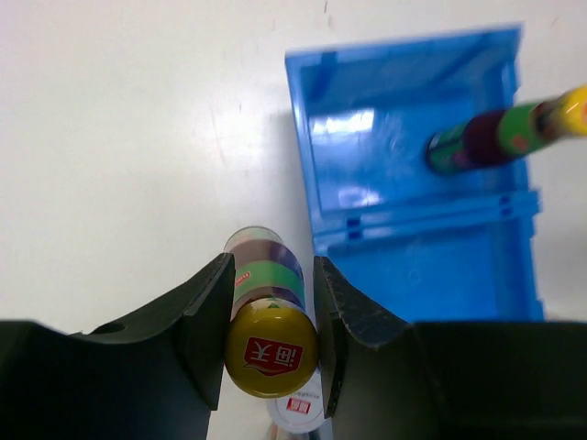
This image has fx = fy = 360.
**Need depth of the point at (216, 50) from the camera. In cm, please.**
40.0

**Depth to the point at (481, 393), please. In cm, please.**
3.0

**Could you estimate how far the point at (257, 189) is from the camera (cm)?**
41.0

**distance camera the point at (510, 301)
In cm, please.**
40.2

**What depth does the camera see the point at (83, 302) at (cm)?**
40.6

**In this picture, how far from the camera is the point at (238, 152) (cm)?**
40.7

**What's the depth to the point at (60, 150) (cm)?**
39.8

